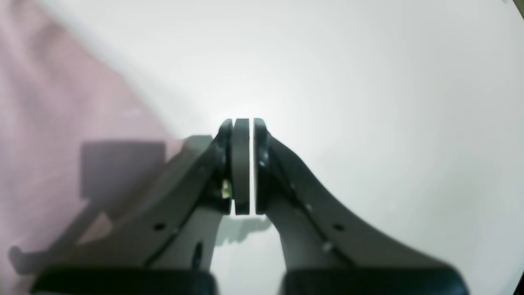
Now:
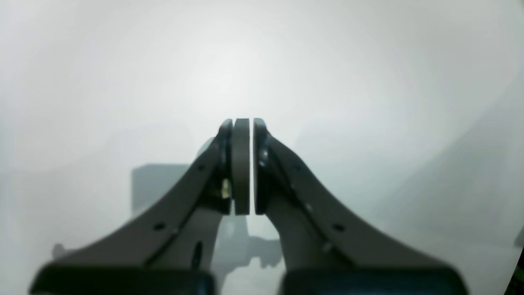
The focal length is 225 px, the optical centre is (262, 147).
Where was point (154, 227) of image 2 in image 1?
on the gripper
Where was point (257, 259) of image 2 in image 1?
out of view
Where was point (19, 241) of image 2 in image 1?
out of view
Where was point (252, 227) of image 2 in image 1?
out of view
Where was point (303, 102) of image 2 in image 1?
out of view
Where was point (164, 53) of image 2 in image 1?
out of view
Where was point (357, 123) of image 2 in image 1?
out of view
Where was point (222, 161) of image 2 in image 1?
on the gripper
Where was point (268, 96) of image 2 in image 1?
out of view
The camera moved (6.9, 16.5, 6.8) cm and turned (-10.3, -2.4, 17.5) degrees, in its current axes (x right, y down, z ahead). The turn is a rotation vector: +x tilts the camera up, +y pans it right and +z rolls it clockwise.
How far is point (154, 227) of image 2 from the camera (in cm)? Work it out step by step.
Match in image 1: it moves with the camera, so can't triangulate
Estimated depth: about 5.8 cm
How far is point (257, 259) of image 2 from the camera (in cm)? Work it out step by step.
Match in image 1: out of view, so can't triangulate
Estimated depth: about 16.9 cm
